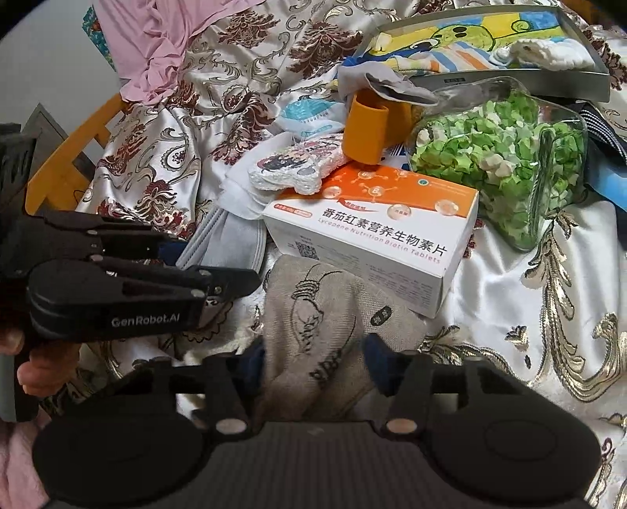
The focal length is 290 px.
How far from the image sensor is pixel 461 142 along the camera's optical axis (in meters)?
0.171

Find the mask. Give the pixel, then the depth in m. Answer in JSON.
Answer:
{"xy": [231, 243], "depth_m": 0.199}

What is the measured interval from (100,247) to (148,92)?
75.0cm

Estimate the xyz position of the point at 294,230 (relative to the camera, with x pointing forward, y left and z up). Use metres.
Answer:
(0.184, 0.014, 0.027)

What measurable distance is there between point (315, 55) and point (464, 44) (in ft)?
0.943

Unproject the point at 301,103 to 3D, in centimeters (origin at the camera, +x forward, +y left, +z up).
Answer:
(26.6, 1.6, 17.7)

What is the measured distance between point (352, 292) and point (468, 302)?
7.8 centimetres

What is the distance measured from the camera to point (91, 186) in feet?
1.509

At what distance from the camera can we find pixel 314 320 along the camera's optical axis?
14.2 cm

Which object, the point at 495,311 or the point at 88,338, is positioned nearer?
the point at 88,338

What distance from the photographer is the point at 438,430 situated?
51 millimetres

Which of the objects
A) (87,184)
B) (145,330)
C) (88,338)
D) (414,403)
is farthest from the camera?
(87,184)

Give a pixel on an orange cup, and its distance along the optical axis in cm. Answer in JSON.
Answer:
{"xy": [365, 129], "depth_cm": 17.3}

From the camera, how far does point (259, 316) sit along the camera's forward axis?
18.2cm

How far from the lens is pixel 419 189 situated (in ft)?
0.558

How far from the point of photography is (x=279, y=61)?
1.503ft

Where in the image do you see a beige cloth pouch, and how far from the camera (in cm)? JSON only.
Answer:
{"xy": [314, 305], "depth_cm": 14.8}

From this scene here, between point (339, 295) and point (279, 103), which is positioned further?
point (279, 103)

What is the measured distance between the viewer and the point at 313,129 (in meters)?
0.264

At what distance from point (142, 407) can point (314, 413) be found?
8.1 cm
